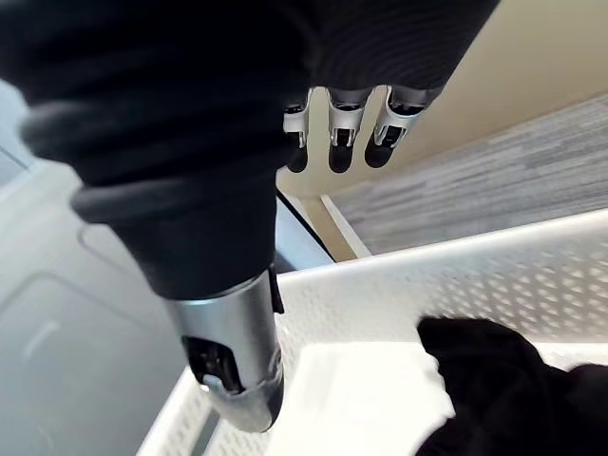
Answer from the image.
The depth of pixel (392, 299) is 10.8in.
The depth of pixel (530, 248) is 7.7in.
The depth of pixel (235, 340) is 2.7in.
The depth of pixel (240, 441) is 12.0in.
